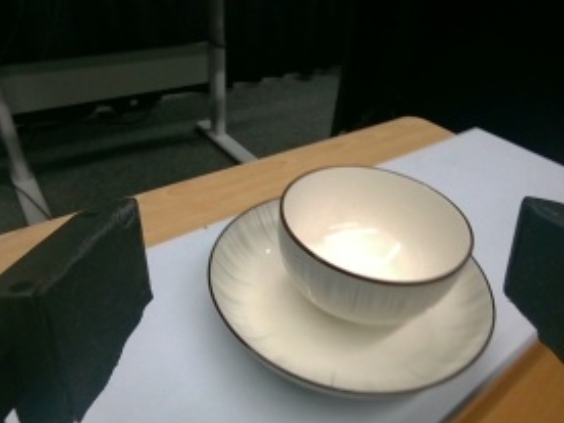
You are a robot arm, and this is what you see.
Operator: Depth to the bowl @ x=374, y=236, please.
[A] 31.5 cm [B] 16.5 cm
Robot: A
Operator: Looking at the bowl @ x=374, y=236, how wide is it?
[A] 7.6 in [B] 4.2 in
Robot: B
